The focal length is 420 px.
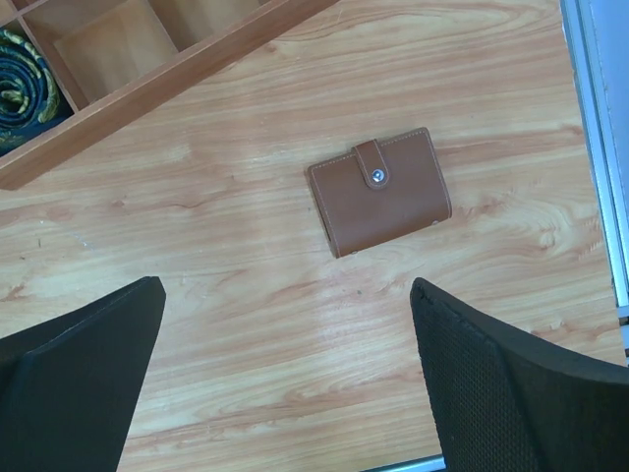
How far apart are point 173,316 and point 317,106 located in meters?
0.21

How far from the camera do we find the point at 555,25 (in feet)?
1.25

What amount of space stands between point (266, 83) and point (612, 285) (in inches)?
13.95

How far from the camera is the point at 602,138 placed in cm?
38.4

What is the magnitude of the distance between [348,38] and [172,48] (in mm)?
149

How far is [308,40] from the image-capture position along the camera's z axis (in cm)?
36.0

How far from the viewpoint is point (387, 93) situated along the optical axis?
36.6 cm

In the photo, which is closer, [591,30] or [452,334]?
[452,334]

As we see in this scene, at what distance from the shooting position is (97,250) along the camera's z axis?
0.34 meters

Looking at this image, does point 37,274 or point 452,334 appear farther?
point 37,274

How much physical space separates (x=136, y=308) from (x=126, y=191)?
24.9 centimetres

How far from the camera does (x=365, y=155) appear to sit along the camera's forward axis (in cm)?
34.2

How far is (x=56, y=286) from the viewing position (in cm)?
33.9

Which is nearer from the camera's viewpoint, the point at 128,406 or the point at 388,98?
the point at 128,406

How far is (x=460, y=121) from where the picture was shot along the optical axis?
37.3 cm

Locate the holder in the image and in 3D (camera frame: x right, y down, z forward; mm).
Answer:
[378,190], at (52, -37, 345)

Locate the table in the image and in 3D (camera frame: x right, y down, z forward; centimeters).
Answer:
(280, 324), at (-2.9, 7.5, 35.6)

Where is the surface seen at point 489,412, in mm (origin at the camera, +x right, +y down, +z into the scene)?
(36, 36, 88)

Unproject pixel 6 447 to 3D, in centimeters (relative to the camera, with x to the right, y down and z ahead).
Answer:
(-5.3, 3.7, 7.0)
